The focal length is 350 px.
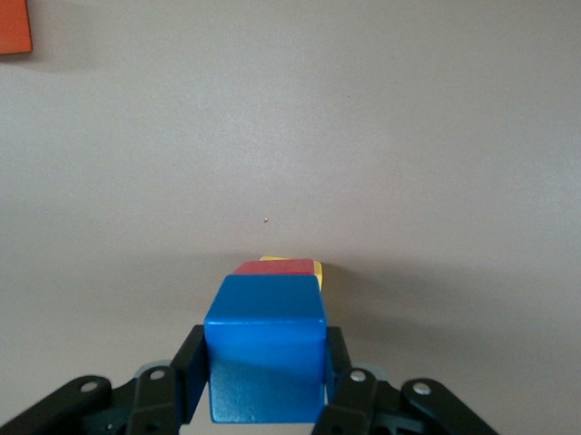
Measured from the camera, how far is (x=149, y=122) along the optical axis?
294 millimetres

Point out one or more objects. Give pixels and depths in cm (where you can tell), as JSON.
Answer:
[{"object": "yellow block", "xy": [317, 273]}, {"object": "blue block", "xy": [265, 348], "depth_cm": 13.9}, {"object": "red block", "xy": [274, 266], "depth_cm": 23.2}]

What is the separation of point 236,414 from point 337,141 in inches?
8.31

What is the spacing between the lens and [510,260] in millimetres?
285

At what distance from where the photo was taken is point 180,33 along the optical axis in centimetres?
28.8

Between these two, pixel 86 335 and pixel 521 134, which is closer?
pixel 521 134

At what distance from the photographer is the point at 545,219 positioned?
0.923 ft

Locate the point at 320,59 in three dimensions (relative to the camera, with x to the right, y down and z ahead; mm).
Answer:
(22, -129, 283)

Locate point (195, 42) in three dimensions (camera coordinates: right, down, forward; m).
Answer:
(-0.080, -0.146, 0.288)

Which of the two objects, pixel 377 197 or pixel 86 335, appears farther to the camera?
pixel 86 335

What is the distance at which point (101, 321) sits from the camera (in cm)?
30.9

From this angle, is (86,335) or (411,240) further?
(86,335)

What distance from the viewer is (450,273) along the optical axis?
28.9 centimetres

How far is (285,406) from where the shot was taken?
144 millimetres

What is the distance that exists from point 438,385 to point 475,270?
20.8cm

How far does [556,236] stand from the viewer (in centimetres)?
28.2

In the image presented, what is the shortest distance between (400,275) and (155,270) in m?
0.208

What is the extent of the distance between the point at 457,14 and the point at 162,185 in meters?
0.275
